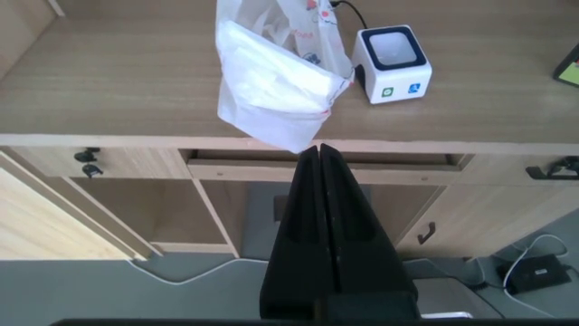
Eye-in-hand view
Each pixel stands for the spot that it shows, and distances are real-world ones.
measured distance the point at (72, 140) to the point at (366, 51) - 19.3 in
camera range to the point at (497, 124) - 17.6 in
depth reading for the point at (240, 273) - 40.4 in
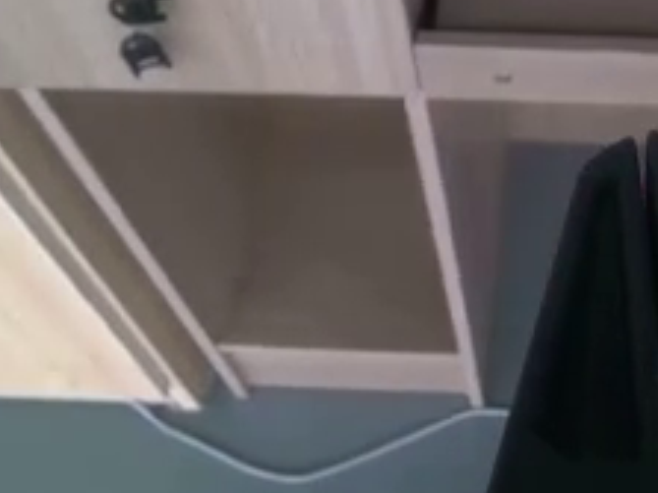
measured distance the point at (231, 63) to the point at (520, 228) - 25.4 in
camera range to the point at (329, 270) - 44.3 in
depth reading for the point at (231, 63) - 25.7 in
